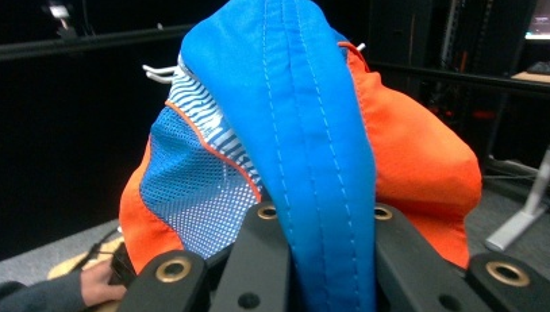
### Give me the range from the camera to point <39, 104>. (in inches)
Around 41.7 inches.

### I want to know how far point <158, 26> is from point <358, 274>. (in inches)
53.1 inches

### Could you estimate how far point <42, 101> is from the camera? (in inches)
The depth is 41.8 inches.

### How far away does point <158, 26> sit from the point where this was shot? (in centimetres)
119.2 centimetres.

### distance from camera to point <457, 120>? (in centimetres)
Maybe 199.8 centimetres.

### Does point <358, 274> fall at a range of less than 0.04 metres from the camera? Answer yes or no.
No.

